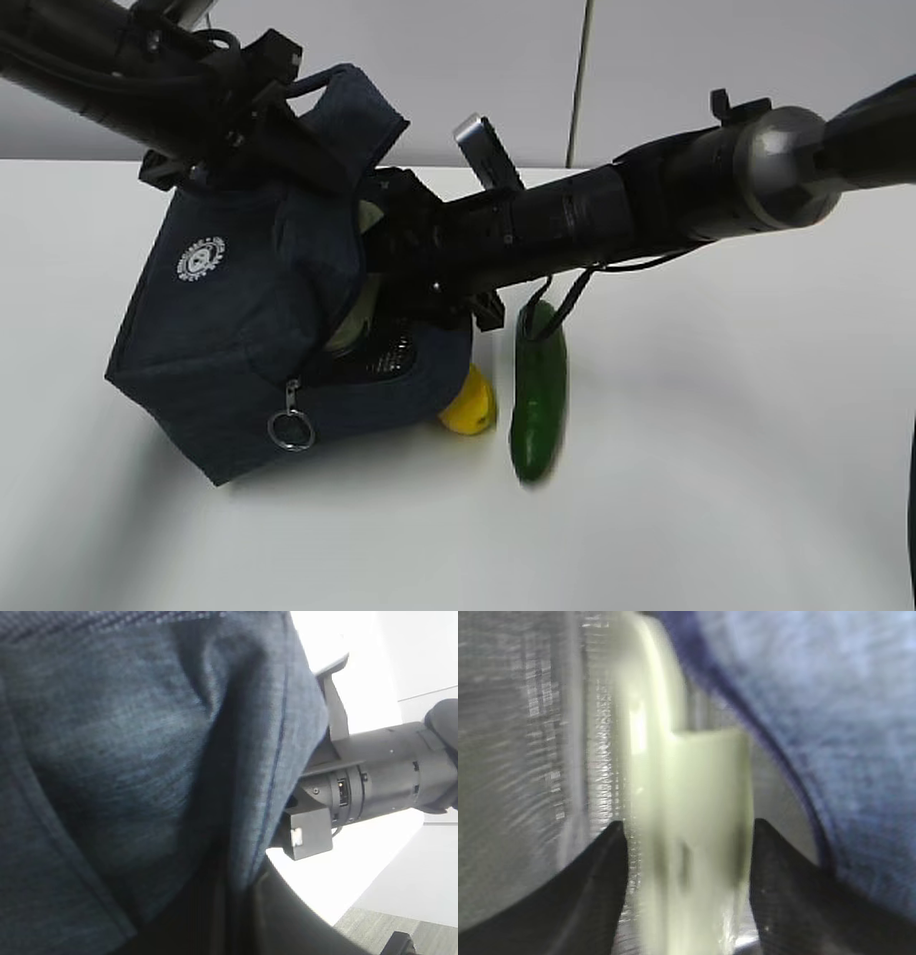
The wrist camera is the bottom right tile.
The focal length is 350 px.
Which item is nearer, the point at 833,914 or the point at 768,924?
the point at 833,914

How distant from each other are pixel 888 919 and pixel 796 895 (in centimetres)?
1.7

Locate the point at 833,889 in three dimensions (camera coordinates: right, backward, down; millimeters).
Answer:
(32, -78, 26)

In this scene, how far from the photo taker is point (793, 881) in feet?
0.263

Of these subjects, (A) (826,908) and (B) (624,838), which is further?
(B) (624,838)

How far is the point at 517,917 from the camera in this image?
6.7 cm

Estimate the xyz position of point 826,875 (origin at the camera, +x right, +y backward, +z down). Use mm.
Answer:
(33, -85, 25)

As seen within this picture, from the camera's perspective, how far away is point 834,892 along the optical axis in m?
0.076

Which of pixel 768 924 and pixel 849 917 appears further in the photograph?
pixel 768 924

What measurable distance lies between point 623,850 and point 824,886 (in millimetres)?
58

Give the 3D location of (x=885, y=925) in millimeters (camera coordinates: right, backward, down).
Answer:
(35, -63, 28)

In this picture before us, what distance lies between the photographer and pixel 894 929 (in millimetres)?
62

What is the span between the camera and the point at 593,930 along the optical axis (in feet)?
0.263

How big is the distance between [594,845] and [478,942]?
0.136 ft

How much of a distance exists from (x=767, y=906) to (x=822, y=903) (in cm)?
2.5

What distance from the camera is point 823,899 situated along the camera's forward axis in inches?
2.88

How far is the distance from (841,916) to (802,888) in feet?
0.037

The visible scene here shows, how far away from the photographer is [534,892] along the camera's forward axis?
0.253 feet

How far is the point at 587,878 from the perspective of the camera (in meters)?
0.082

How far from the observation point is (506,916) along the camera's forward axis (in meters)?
0.067
